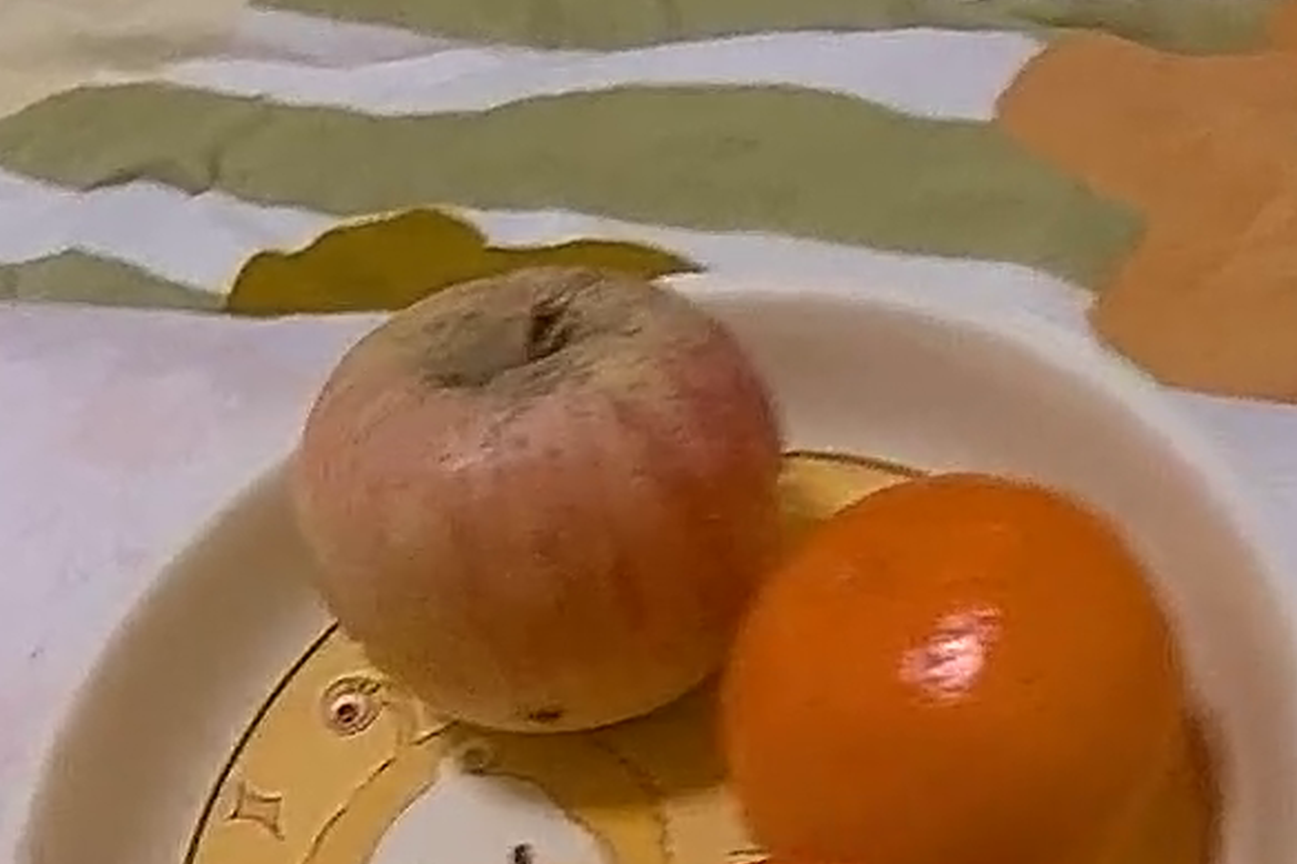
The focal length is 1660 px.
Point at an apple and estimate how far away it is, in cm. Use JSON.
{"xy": [536, 478], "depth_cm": 21.9}
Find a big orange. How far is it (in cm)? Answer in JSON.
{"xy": [956, 678], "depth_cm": 19.8}
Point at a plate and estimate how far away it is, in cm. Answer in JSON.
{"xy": [265, 840], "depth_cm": 26.2}
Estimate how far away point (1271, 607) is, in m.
0.217
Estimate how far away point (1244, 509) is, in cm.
22.6
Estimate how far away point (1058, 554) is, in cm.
20.2
